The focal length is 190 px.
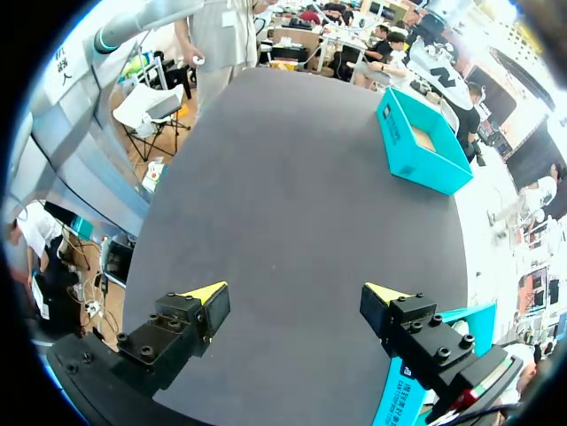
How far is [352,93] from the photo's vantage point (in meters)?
0.697

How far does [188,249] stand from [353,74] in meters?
2.587

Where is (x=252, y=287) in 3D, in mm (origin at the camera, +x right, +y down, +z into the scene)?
(-85, 136, 340)

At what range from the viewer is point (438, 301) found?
14.45 inches

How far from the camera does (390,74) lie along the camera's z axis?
146.2cm

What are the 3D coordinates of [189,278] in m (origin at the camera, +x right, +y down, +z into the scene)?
(-0.221, 0.123, 0.325)

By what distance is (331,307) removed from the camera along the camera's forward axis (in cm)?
34.3

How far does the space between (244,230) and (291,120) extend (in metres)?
0.389

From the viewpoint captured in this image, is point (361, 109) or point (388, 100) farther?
point (361, 109)

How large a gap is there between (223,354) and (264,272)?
196 mm

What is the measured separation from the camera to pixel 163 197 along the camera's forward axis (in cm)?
38.5

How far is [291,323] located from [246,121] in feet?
1.866

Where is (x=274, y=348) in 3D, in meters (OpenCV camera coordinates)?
(-0.043, 0.251, 0.296)

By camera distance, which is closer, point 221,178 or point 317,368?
point 317,368

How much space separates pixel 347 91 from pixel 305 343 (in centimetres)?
94.4

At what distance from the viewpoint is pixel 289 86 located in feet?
2.127

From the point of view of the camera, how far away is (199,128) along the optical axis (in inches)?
19.36

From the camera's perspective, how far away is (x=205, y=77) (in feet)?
2.316

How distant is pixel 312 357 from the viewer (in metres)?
0.296

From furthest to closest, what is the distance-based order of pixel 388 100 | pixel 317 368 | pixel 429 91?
pixel 429 91, pixel 388 100, pixel 317 368

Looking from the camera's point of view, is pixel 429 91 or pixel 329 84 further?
pixel 429 91

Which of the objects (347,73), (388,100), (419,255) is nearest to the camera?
(419,255)

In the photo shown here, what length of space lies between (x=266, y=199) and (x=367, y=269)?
0.911ft
